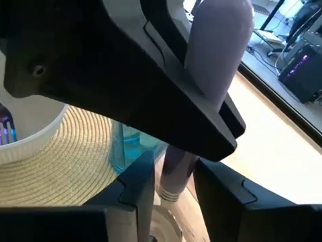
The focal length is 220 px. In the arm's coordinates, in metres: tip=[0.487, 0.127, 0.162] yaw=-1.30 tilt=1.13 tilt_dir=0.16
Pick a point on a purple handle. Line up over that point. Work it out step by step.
Purple handle: pixel (175, 171)
Where the gripper would land: (176, 158)
Offset right in the picture ≈ -0.003 m
Offset up in the picture ≈ -0.012 m
Picture right, in the arm's axes = (cos(yaw), sin(yaw)) = (cos(-1.30), sin(-1.30)) = (0.267, -0.964)
Picture up, in the arm's axes = (-sin(yaw), cos(yaw)) = (0.964, 0.267)
Move = offset right * picture right + offset up * picture up = -0.003 * (0.267, -0.964) + (-0.012) * (0.964, 0.267) = (-0.012, 0.000) m
Target = tip + move = (0.487, 0.127) + (-0.012, 0.000) = (0.475, 0.127) m
Distance to move = sqrt((-0.012)^2 + 0.000^2) = 0.012 m
Already lined up (within 0.02 m)? 0.012 < 0.02, so yes
